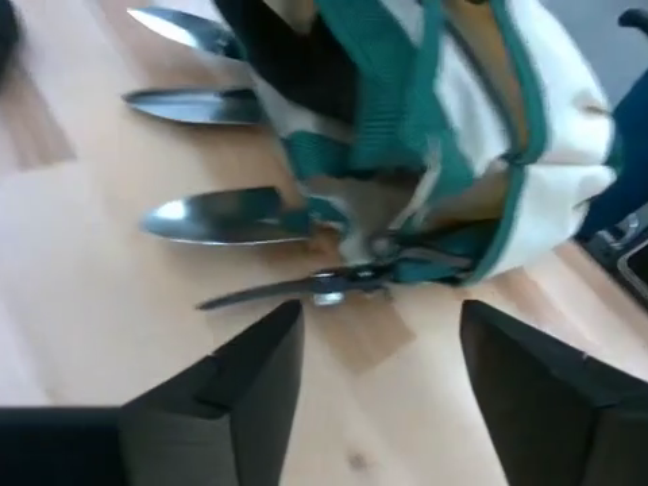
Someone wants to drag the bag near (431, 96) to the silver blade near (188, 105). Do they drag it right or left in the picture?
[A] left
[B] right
[A] left
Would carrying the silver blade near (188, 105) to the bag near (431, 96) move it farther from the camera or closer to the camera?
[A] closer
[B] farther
[A] closer
